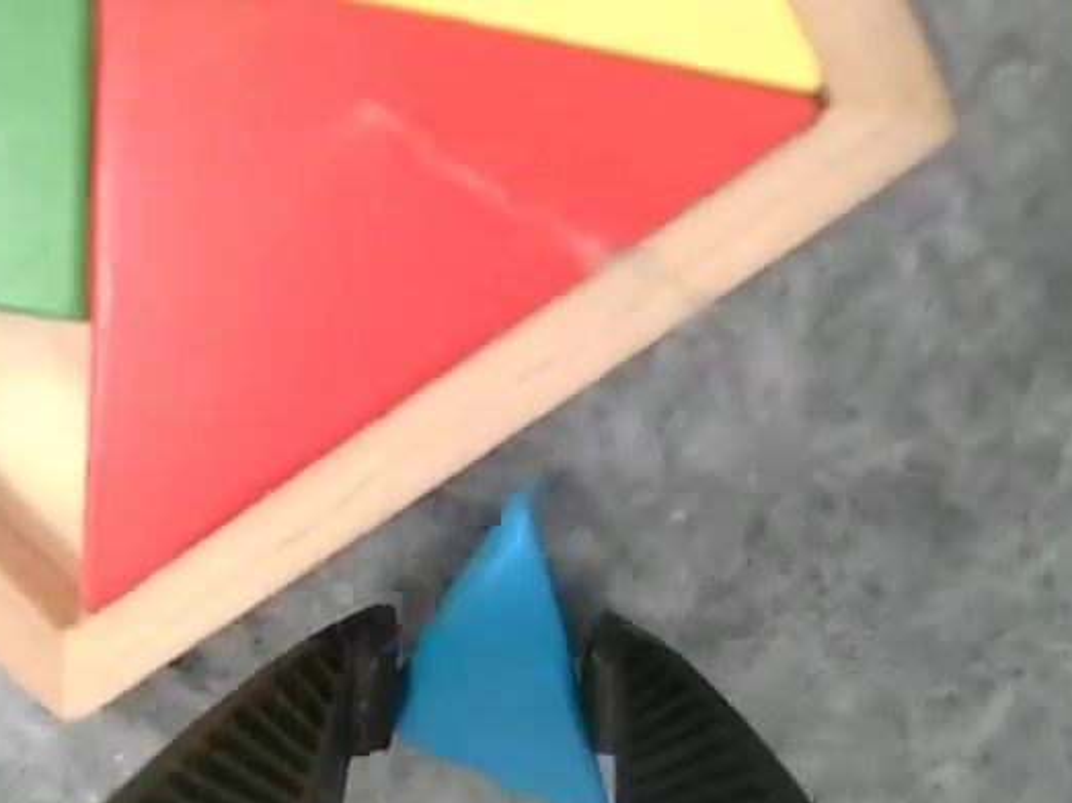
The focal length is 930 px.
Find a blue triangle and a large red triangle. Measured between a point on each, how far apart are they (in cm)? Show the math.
Blue triangle: at (493, 707), depth ~ 11.5 cm
Large red triangle: at (341, 189), depth ~ 9.4 cm
Gap across the image ~ 6.0 cm
Depth gap = 11.5 - 9.4 = 2.1 cm
Straight-line distance = sqrt(gap across the image**2 + depth gap**2) = sqrt(6.0**2 + 2.1**2) = 6.4 cm
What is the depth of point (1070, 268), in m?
0.11
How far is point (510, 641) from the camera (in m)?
0.11
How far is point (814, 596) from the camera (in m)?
0.12
